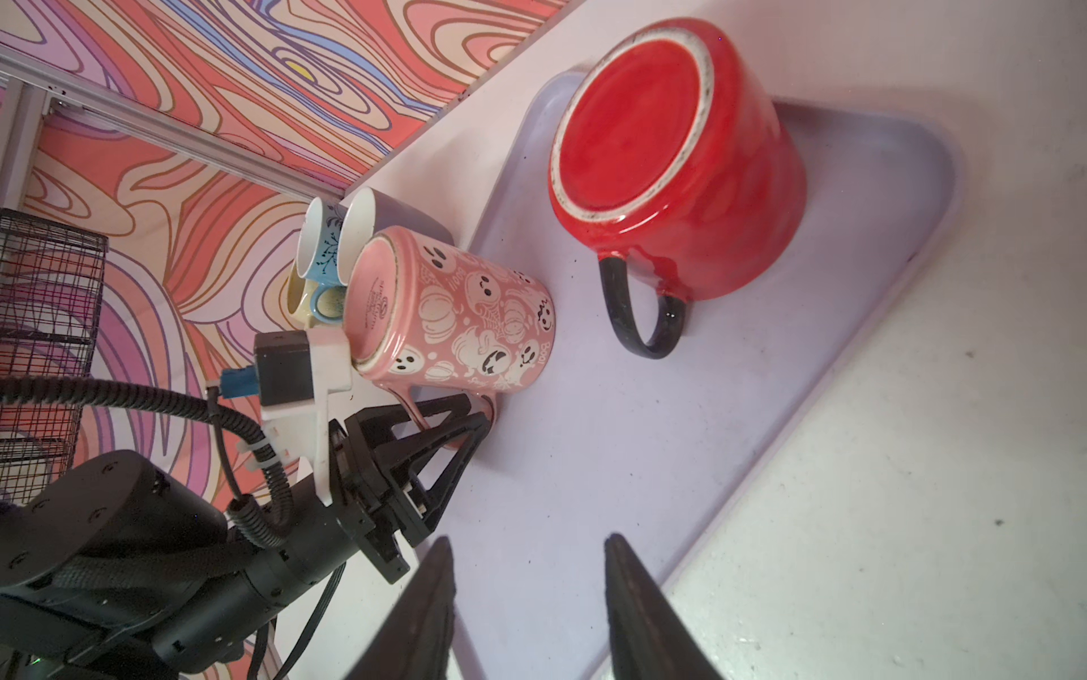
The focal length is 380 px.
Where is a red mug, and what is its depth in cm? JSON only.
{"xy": [677, 165], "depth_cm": 12.7}
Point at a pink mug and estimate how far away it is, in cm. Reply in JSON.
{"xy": [470, 312], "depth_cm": 22.6}
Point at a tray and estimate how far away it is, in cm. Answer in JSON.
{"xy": [647, 471], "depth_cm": 20.7}
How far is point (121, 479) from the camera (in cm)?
17.4
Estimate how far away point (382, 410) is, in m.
0.275
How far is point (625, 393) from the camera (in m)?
0.223
